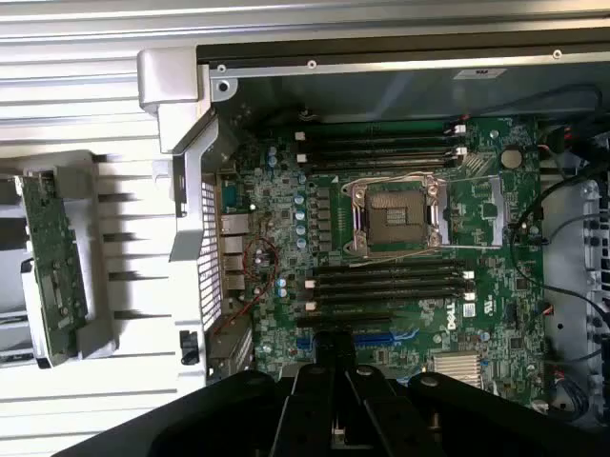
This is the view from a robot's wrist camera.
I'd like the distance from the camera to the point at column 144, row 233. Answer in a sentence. It's 14.8 inches away.
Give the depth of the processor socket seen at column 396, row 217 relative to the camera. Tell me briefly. Approximately 14.0 inches.
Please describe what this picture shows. The picture shows an overhead view of an open computer chassis containing a large green motherboard, with a smaller circuit board in a grey tray to the left and a black gripper at the bottom.
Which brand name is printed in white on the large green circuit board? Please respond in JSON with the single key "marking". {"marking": "DELL"}
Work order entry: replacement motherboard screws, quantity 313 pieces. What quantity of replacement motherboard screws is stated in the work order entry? The work order entry states a quantity of 313 pieces.
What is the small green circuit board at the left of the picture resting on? A grey tray
